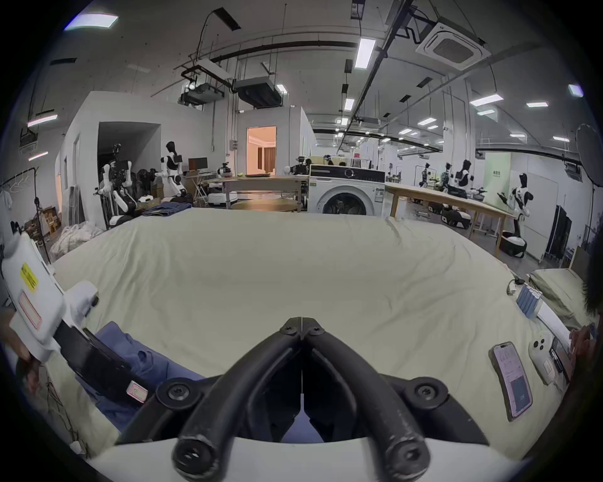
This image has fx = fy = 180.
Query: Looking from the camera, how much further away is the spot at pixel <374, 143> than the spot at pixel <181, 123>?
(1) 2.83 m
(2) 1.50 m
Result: 1
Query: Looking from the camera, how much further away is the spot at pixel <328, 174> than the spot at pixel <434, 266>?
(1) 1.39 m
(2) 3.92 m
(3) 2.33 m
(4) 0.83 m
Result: 4
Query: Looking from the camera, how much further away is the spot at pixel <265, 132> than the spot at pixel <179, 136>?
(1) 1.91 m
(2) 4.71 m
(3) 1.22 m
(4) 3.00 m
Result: 1
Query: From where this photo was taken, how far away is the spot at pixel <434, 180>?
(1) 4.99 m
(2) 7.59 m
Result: 1
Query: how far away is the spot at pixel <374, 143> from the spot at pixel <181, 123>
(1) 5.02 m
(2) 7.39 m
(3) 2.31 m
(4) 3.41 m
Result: 2
